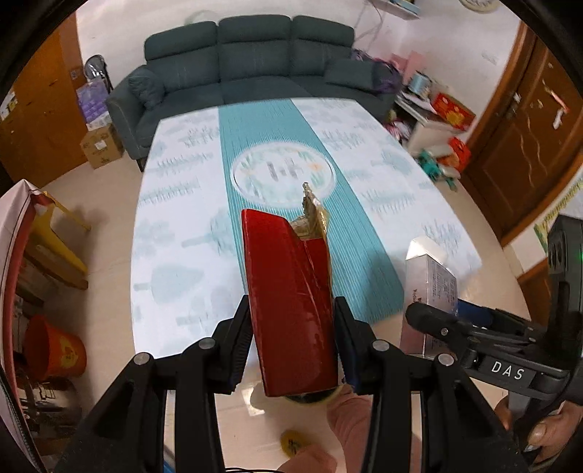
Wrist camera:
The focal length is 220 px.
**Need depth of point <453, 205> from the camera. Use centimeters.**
139.3 cm or so.

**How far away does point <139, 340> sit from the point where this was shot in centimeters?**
23.3 cm or so.

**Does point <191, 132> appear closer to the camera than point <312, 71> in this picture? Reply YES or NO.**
YES

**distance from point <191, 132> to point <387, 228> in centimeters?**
Close to 49.6 cm.

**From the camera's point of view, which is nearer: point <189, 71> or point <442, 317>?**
Point <442, 317> is nearer.

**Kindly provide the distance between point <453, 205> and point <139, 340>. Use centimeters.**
roughly 192.4 cm

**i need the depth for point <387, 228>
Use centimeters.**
36.2 cm, roughly.

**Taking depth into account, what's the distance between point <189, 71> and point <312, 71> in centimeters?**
roughly 97.0 cm

